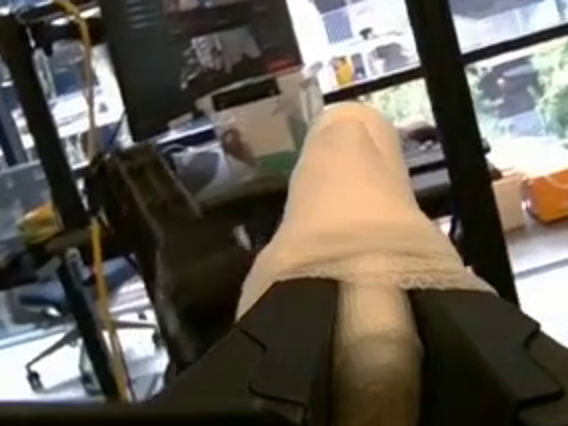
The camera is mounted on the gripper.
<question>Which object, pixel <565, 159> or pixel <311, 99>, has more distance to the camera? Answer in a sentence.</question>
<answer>Of the two, pixel <565, 159> and pixel <311, 99>, the farther is pixel <565, 159>.</answer>
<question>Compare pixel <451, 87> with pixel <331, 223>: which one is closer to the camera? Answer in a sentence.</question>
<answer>Weighing pixel <451, 87> against pixel <331, 223> for camera distance, the nearer is pixel <331, 223>.</answer>
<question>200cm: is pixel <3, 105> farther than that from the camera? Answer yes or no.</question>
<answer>Yes.</answer>
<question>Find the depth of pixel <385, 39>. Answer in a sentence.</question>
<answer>From the viewpoint of this photo, pixel <385, 39> is 332.3cm away.</answer>
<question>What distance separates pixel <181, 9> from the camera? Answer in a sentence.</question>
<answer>The distance from the camera to pixel <181, 9> is 113.1cm.</answer>
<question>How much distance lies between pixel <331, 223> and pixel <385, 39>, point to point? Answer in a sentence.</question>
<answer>Measured in 3D, the distance from pixel <331, 223> to pixel <385, 39> is 338.8cm.</answer>
